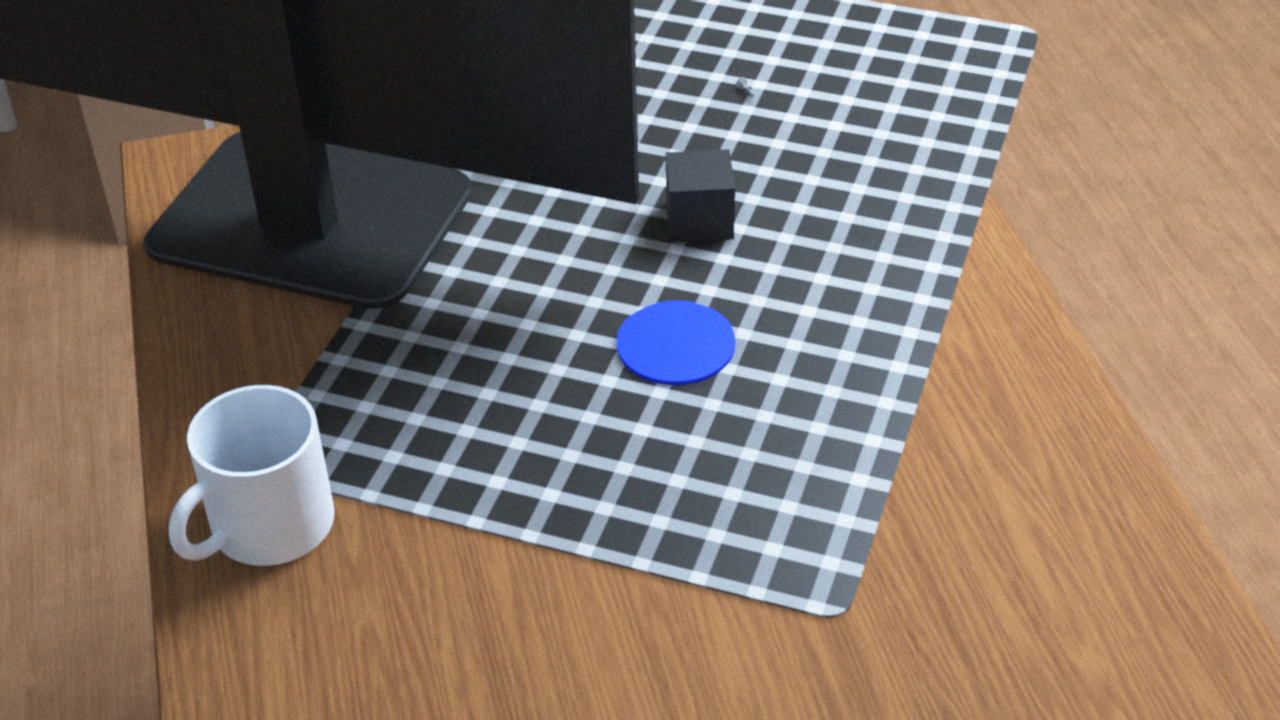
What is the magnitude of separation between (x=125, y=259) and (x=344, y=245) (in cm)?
118.0

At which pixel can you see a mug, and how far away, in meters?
(262, 500), 1.134 meters

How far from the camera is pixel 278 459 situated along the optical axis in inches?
47.98

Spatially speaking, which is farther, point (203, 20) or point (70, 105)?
point (70, 105)

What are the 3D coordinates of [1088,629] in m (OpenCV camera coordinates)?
(0.277, 0.166, 1.128)

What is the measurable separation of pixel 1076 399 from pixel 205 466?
1.945 feet

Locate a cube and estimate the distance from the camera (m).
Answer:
(700,195), 1.375 m

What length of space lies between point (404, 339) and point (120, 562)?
895 mm

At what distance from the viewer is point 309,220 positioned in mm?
1390

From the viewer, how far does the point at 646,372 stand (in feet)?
4.244

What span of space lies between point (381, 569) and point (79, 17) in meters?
0.503

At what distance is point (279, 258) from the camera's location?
4.542 ft

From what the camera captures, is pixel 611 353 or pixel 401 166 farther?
pixel 401 166

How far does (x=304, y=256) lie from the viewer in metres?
1.385

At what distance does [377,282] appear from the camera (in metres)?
1.362

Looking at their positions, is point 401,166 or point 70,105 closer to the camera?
point 401,166

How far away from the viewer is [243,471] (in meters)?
1.216

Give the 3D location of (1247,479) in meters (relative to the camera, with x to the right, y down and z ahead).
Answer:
(0.712, 0.140, 2.140)

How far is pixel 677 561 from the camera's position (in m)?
1.171
